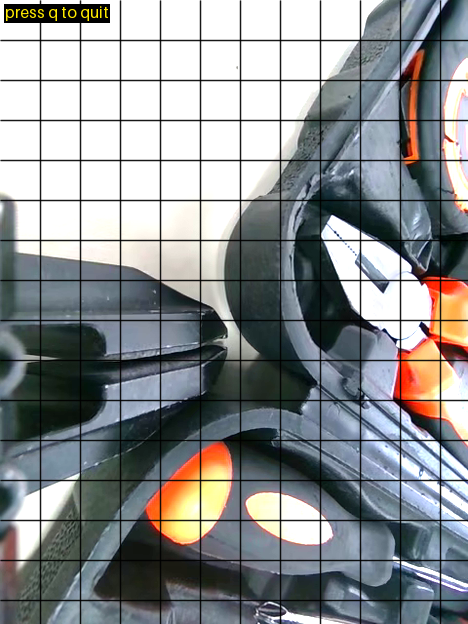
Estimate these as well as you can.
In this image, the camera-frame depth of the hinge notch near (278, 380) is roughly 9.3 cm.
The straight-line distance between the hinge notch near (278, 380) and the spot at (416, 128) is 7.5 cm.
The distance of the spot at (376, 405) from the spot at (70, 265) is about 7.4 cm.
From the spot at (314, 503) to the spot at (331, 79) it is 10.5 cm.
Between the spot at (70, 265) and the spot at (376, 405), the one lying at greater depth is the spot at (376, 405).
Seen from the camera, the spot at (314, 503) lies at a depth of 9.1 cm.
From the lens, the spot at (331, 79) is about 9.8 cm away.
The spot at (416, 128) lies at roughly 10.1 cm from the camera.
